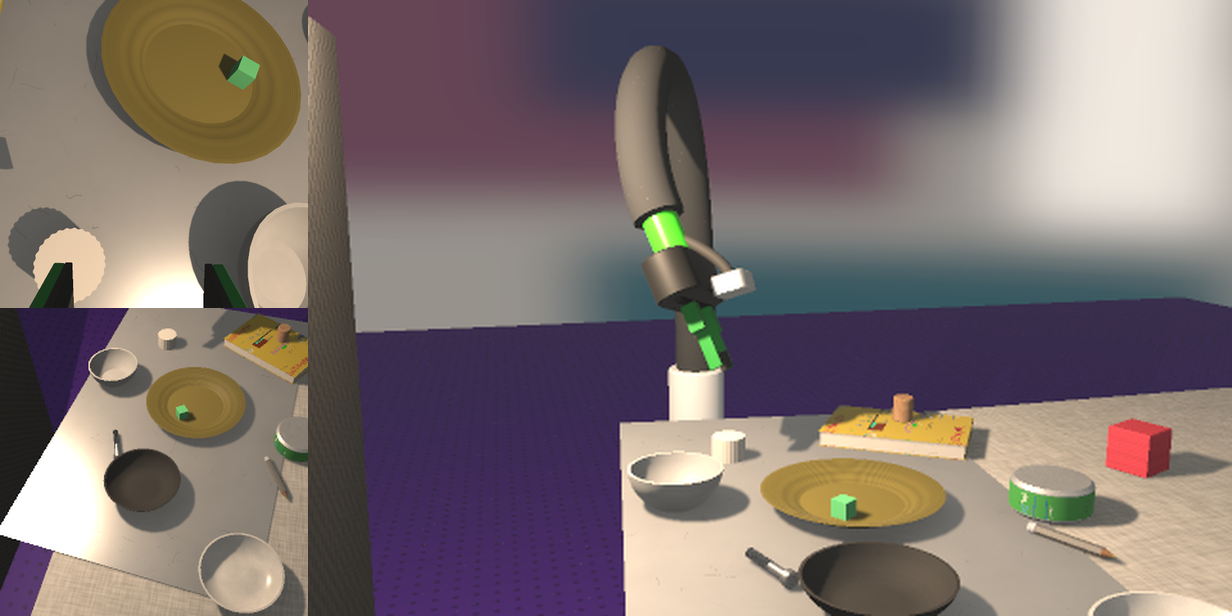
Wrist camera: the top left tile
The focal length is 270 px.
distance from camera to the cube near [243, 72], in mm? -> 250
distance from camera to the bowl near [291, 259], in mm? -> 223
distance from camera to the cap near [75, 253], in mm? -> 154
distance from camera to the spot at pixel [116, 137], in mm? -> 216
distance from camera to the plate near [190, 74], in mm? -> 255
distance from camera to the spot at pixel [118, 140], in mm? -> 216
